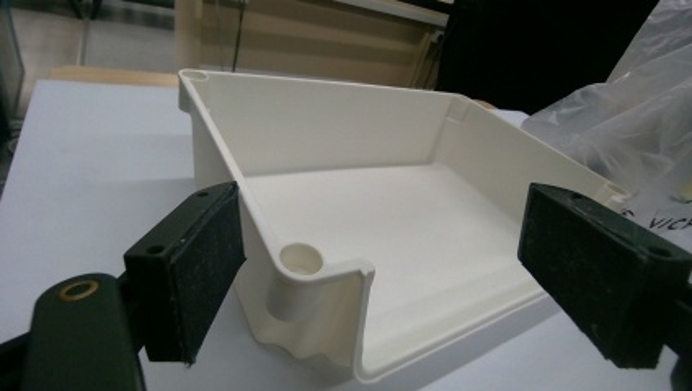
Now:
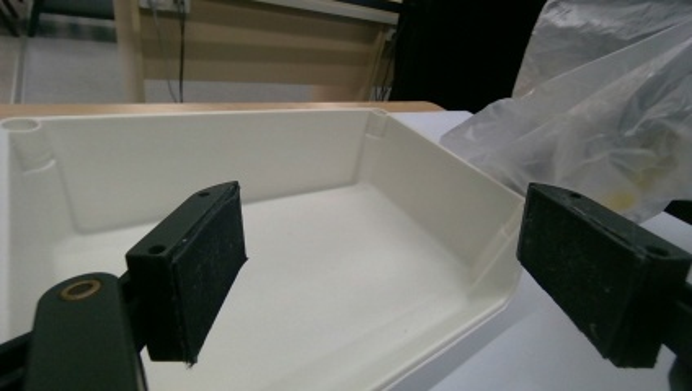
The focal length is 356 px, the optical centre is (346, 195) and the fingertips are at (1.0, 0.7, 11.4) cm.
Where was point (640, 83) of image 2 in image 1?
out of view
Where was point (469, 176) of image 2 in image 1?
[551, 159]
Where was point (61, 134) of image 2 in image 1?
[214, 86]
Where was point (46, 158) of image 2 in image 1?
[206, 106]
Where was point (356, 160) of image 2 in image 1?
[434, 141]
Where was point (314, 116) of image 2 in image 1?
[400, 95]
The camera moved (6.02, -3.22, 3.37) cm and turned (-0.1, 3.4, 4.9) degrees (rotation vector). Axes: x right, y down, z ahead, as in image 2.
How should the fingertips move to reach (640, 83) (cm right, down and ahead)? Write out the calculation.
Match in image 1: out of view, so can't triangulate
Depth: about 22.0 cm
Right of the camera: about 18.4 cm
Down from the camera: about -7.0 cm
From the fingertips = (right, down, depth) - fingertips = (18.4, -7.0, 22.0) - (1.0, 0.7, 11.4) = (17.4, -7.7, 10.6) cm
Between the fingers? no
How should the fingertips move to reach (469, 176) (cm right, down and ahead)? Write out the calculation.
Match in image 1: (551, 159)
Lens distortion: small
With the camera's turn undone = (551, 159) rotated by (0.1, -3.4, -4.9) degrees = (520, 144)
Disparity in x = 520 - 469 = 51 px
Pixels from centre = 520 - 346 = 174 px
Depth = (focal length * move right - pixels from centre * move ahead) / disparity = (356 * 6.02 - 174 * 3.37) / 51 = (2143.12 - 586.38) / 51 = 1556.74 / 51 = 30.5 cm
Right of the camera = (x - centre x) * depth / focal length = (469 - 346) * 30.5 / 356 = 10.5 cm
Down from the camera = (y - centre y) * depth / focal length = (176 - 195) * 30.5 / 356 = -1.6 cm
From the fingertips = (right, down, depth) - fingertips = (10.5, -1.6, 30.5) - (1.0, 0.7, 11.4) = (9.5, -2.3, 19.1) cm
Between the fingers? no
